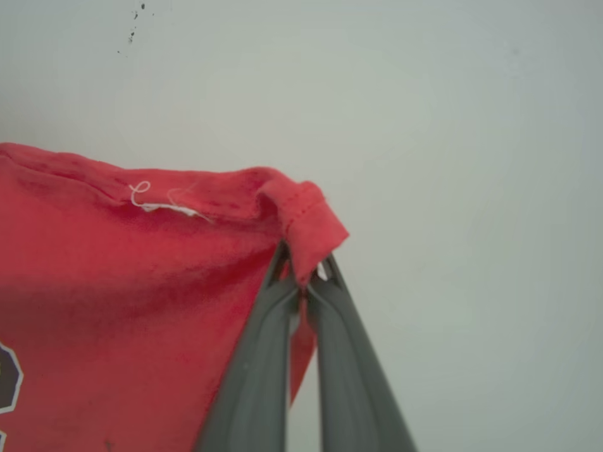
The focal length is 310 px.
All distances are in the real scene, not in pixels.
The Euclidean distance from point [431, 332] to point [443, 162] measures 194mm.
Seen from the camera, point [418, 243] lies at a depth of 340mm.
Point [366, 210] is at a depth of 336mm.
From where the picture was taken, point [572, 406] is about 380mm away.
